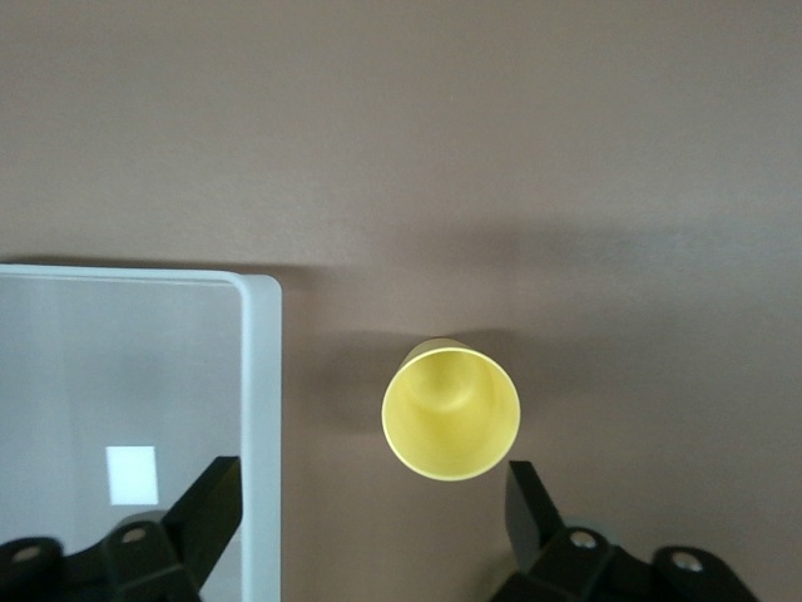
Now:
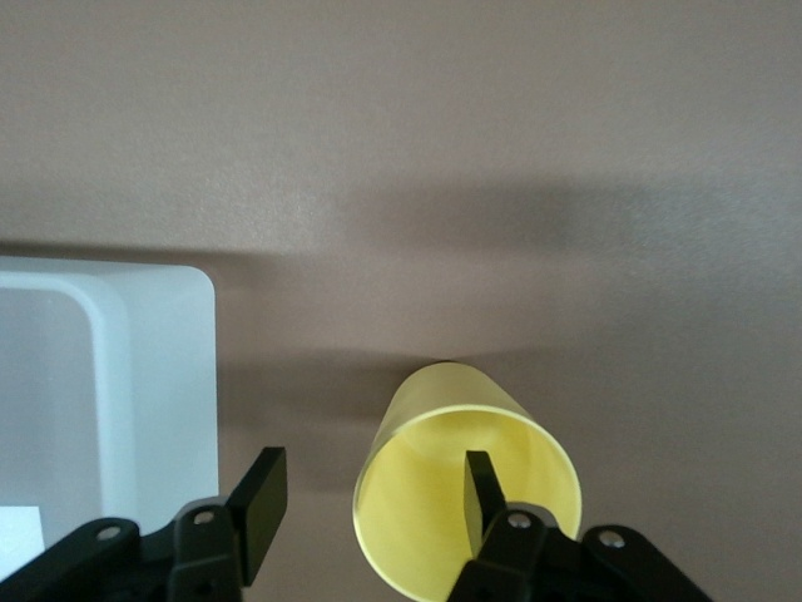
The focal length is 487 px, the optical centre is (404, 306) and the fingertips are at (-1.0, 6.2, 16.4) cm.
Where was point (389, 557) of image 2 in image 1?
[402, 448]
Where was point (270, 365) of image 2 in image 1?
[317, 341]
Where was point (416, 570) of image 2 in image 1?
[419, 458]
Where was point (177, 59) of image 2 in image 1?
[260, 139]
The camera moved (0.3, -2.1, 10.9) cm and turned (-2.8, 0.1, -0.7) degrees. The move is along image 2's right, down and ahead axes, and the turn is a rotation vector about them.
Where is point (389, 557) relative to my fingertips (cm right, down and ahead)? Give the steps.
Match in image 1: (402, 448)
Lens distortion: small
With the camera's turn undone = (402, 448) rotated by (2.8, -0.1, 0.7) degrees = (400, 422)
Disparity in y = 422 - 557 = -135 px
Pixels from centre = 422 - 306 = 116 px
Depth = (focal length * move down - pixels from centre * move ahead) / disparity = (487 * (-2.1) - 116 * 10.9) / (-135) = (-1022.7 - 1264.4) / (-135) = -2287.1 / (-135) = 16.9 cm
Right of the camera = (x - centre x) * depth / focal length = (389 - 404) * 16.9 / 487 = -0.5 cm
Down from the camera = (y - centre y) * depth / focal length = (557 - 306) * 16.9 / 487 = 8.7 cm
From the fingertips = (right, down, depth) - fingertips = (-0.5, 8.7, 16.9) - (-1.0, 6.2, 16.4) = (0.5, 2.5, 0.5) cm
If I closed now, would that point be between the fingertips? no
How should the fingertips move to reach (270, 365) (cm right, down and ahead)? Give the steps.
Match in image 1: (317, 341)
Lens distortion: small
With the camera's turn undone = (317, 341) rotated by (2.8, -0.1, 0.7) degrees = (316, 316)
Disparity in y = 316 - 365 = -49 px
Pixels from centre = 316 - 306 = 10 px
Depth = (focal length * move down - pixels from centre * move ahead) / disparity = (487 * (-2.1) - 10 * 10.9) / (-49) = (-1022.7 - 109) / (-49) = -1131.7 / (-49) = 23.1 cm
Right of the camera = (x - centre x) * depth / focal length = (270 - 404) * 23.1 / 487 = -6.4 cm
Down from the camera = (y - centre y) * depth / focal length = (365 - 306) * 23.1 / 487 = 2.8 cm
From the fingertips = (right, down, depth) - fingertips = (-6.4, 2.8, 23.1) - (-1.0, 6.2, 16.4) = (-5.4, -3.4, 6.7) cm
If I closed now, would that point be between the fingertips? no
